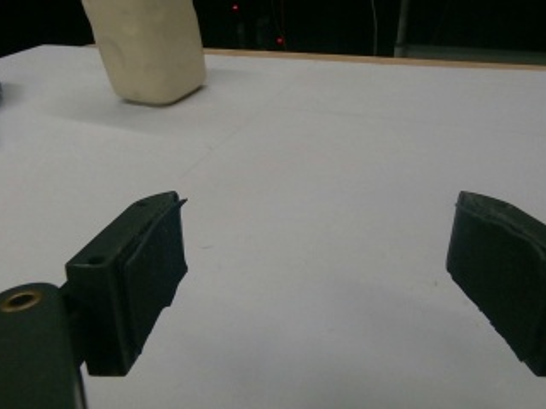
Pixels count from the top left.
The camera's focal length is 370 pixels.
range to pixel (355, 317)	15.7 cm.
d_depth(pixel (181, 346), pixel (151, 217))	7.1 cm.
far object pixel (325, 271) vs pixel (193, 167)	Pixel (193, 167).
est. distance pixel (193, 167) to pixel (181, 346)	14.6 cm.
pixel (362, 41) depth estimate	164.6 cm.
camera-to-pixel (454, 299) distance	15.9 cm.
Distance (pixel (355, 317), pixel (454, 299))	4.5 cm.
